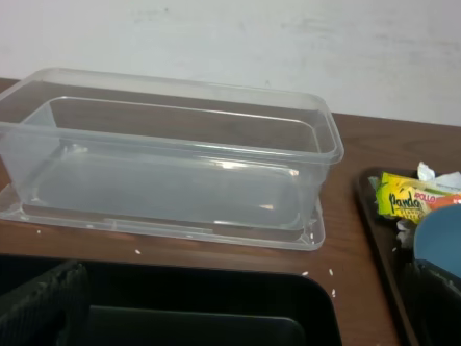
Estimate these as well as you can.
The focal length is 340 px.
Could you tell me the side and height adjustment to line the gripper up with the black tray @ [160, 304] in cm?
It needs 6.3 cm to the left and 13.9 cm down.

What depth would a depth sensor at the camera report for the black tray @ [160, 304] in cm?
It's about 25.6 cm away.

